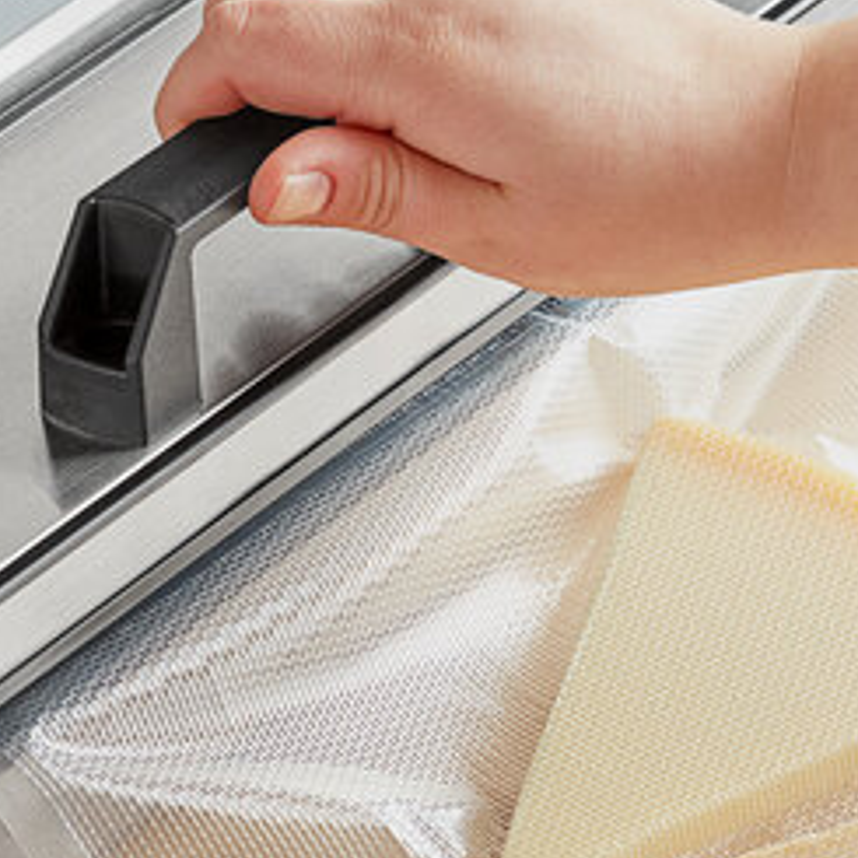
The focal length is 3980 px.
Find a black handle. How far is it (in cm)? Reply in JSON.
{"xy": [141, 285], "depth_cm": 68.7}
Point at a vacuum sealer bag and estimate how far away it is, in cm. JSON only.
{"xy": [450, 656], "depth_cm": 74.4}
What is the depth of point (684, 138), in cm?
69.0
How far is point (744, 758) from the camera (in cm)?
72.1
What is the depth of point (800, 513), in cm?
75.7
